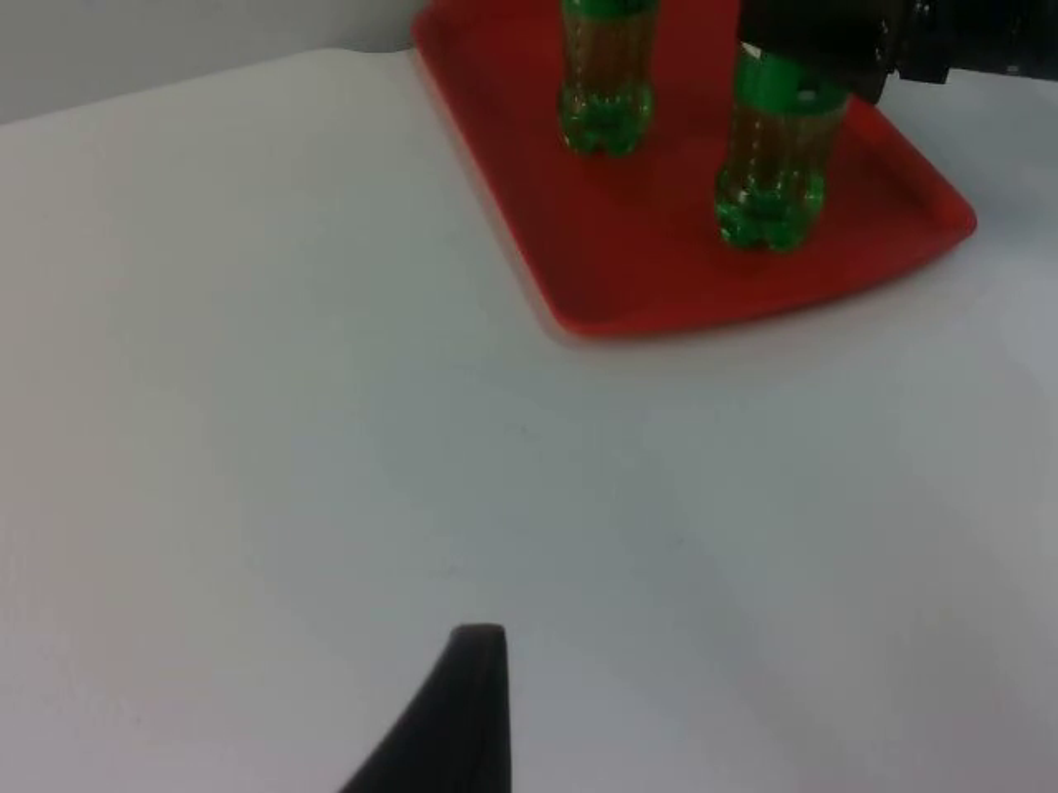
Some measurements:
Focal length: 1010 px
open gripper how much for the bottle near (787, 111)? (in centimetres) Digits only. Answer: 5.2
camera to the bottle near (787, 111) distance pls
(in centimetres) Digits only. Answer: 51.2
